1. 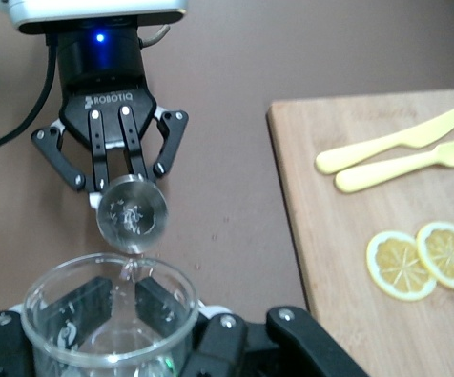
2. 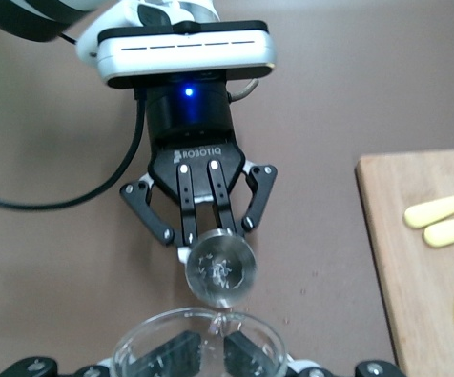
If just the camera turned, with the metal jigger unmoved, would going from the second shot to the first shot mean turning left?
no

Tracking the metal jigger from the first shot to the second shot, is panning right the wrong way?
no

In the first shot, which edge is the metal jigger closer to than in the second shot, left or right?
left

